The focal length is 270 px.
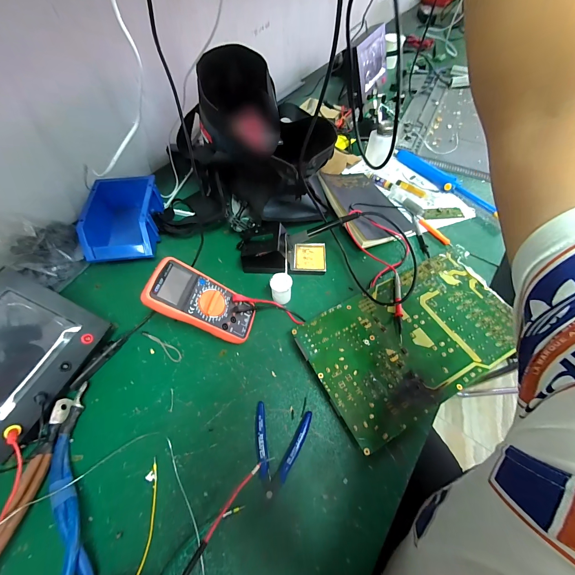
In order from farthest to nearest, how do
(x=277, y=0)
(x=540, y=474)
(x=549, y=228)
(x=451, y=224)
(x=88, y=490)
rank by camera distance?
(x=277, y=0)
(x=451, y=224)
(x=88, y=490)
(x=549, y=228)
(x=540, y=474)

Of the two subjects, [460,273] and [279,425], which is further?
[460,273]

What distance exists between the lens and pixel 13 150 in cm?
49.7

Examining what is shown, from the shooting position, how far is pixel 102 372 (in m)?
0.433

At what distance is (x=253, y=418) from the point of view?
1.289 feet

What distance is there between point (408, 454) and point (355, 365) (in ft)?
0.439

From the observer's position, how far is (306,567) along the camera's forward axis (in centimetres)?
31.5

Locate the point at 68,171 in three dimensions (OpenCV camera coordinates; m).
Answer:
(-0.466, -0.246, 0.574)

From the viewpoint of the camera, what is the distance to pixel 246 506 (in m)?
0.341

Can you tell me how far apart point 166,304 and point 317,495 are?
0.323 m

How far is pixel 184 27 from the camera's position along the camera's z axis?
60.0 centimetres

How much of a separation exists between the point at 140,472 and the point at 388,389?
35.6 cm

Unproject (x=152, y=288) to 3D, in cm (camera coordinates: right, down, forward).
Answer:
(-18.7, 0.2, 37.3)

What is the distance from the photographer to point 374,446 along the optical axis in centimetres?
34.8

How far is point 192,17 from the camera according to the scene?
0.598 metres

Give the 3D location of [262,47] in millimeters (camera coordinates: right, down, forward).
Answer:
(-74, -716, 804)

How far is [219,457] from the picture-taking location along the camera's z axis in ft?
1.218

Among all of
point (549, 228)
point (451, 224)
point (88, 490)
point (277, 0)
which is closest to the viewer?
point (549, 228)

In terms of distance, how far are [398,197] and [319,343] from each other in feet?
1.395

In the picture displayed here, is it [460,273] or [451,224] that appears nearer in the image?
[460,273]

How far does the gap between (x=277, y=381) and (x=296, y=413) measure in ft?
0.177

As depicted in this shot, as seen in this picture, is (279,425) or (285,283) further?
(285,283)

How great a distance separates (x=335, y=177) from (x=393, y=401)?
1.623ft
